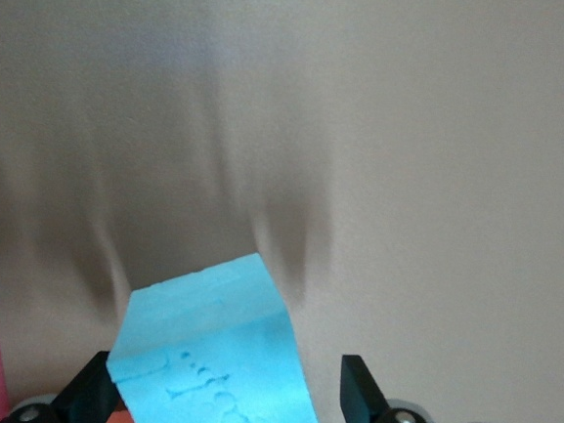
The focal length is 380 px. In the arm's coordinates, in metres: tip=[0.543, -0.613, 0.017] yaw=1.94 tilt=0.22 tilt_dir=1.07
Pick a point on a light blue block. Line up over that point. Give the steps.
Light blue block: at (213, 374)
Going straight down, the gripper lands at: (230, 373)
Offset right in the image ≈ -0.008 m
Offset up in the image ≈ 0.027 m
Image right, in the arm's axes = (cos(yaw), sin(yaw)) = (cos(1.94), sin(1.94)) = (-0.361, 0.933)
Image up, in the arm's axes = (-sin(yaw), cos(yaw)) = (-0.933, -0.361)
Move = offset right × image right + offset up × image up = -0.008 × (-0.361, 0.933) + 0.027 × (-0.933, -0.361) = (-0.022, -0.017) m
New position = tip + move = (0.543, -0.613) + (-0.022, -0.017) = (0.521, -0.630) m
Length of the move = √((-0.022)² + (-0.017)²) = 0.028 m
Lined up already (within 0.02 m)? 0.028 ≥ 0.02, so no
